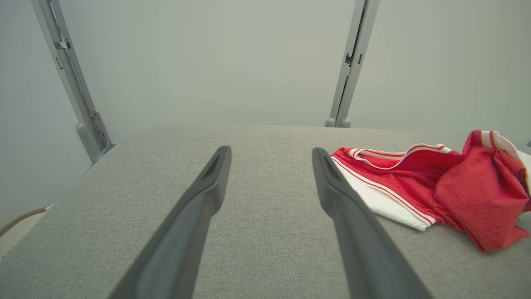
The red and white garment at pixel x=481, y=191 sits 229 mm from the camera.
